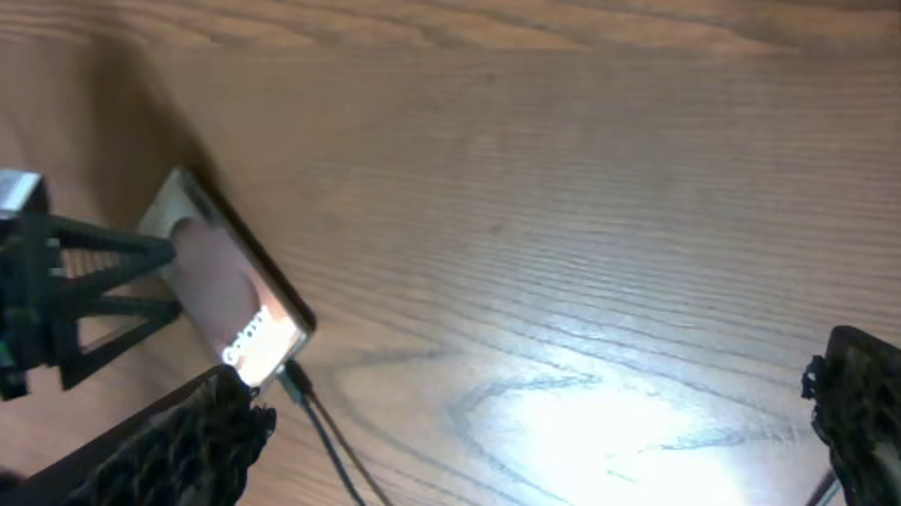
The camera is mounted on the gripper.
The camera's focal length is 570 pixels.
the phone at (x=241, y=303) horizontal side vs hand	Left.
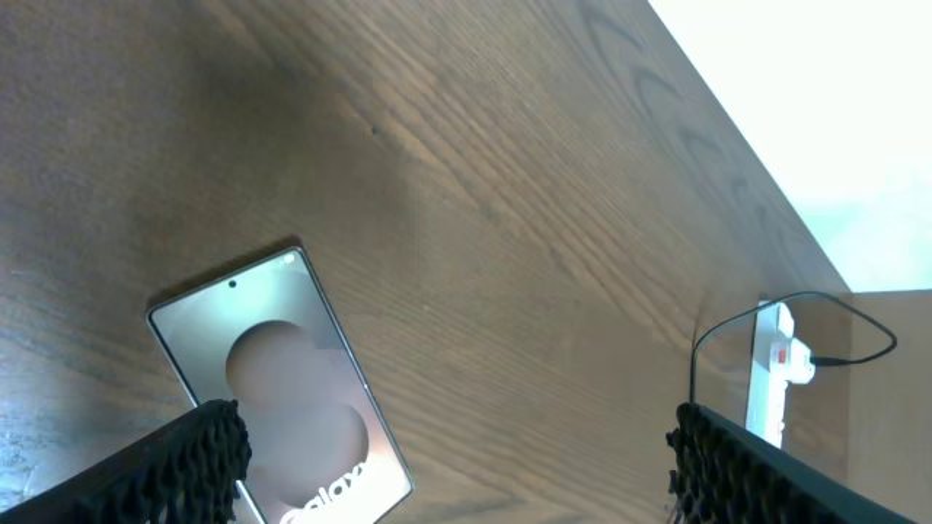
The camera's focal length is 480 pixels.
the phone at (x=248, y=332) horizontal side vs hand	Left.
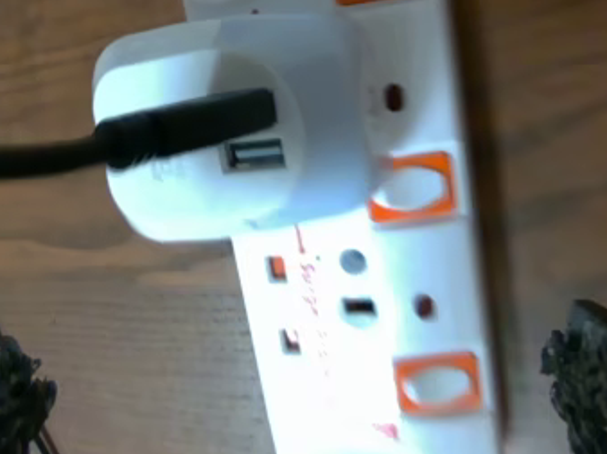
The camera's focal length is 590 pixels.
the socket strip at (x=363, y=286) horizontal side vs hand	Right.
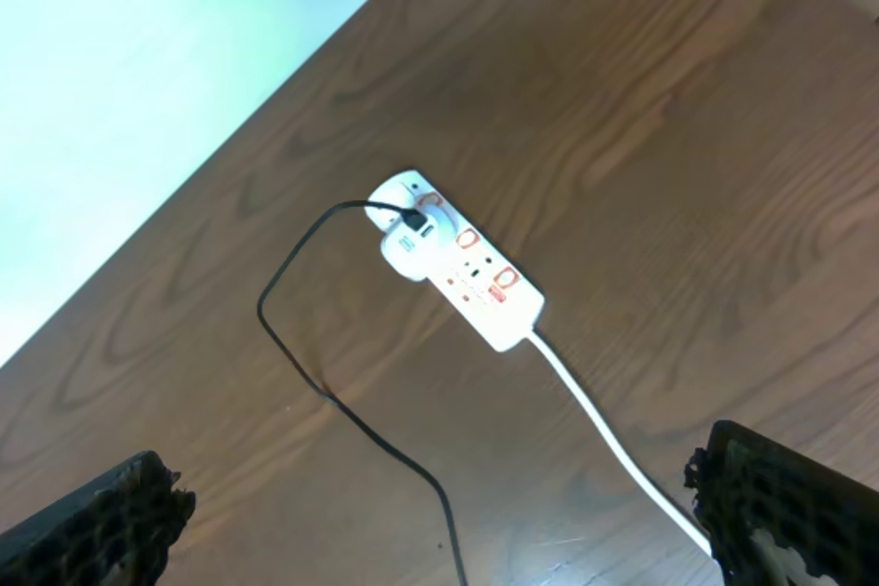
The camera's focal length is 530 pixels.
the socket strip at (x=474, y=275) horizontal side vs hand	Right.
